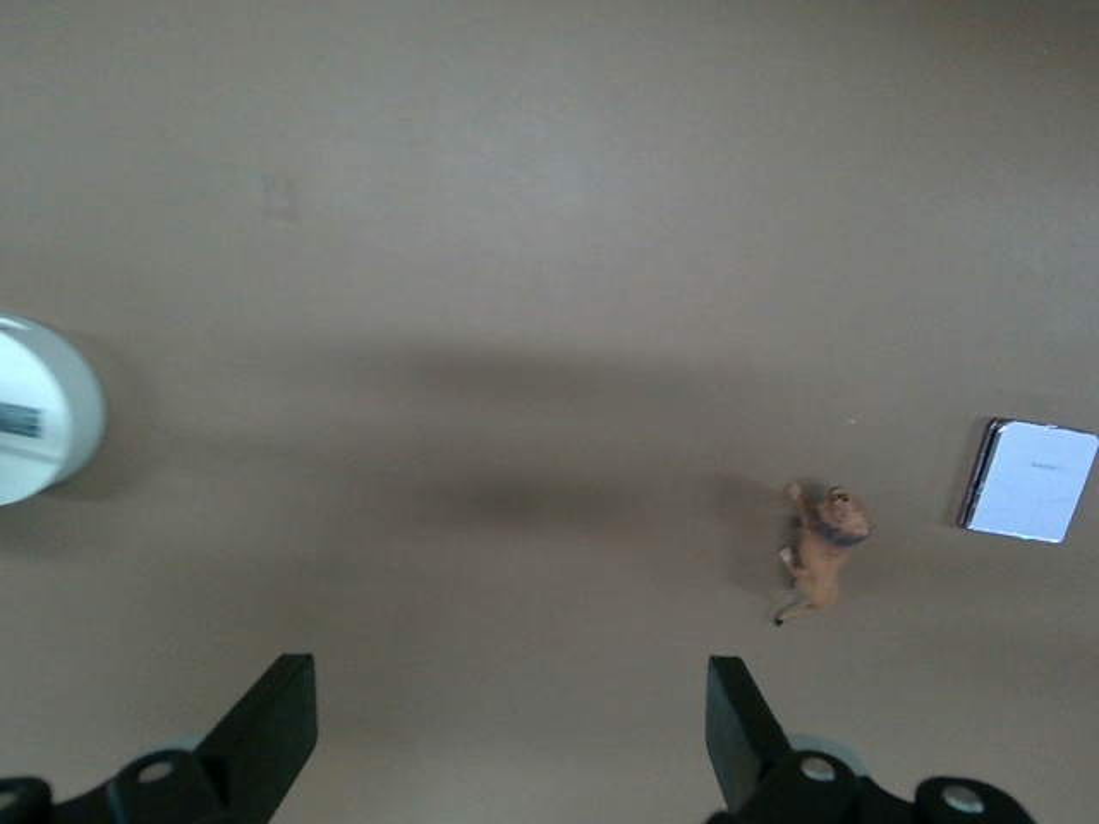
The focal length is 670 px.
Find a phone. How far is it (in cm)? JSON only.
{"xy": [1031, 483], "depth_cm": 47.9}
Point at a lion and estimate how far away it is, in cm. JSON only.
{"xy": [825, 550], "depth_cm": 44.2}
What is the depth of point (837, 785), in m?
0.099
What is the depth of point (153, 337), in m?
0.428
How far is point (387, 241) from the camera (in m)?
0.423
